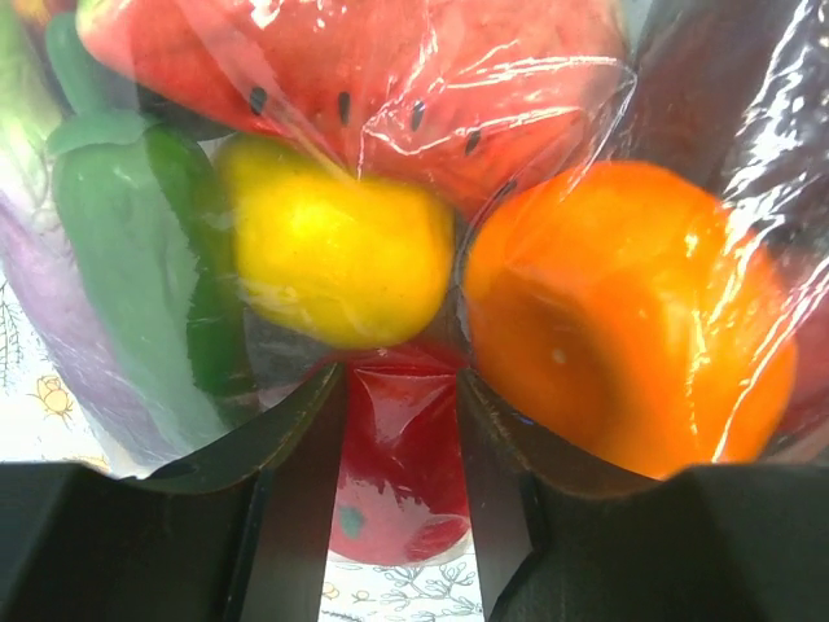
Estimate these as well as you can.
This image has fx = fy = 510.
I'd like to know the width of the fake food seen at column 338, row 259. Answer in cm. 5.6 cm
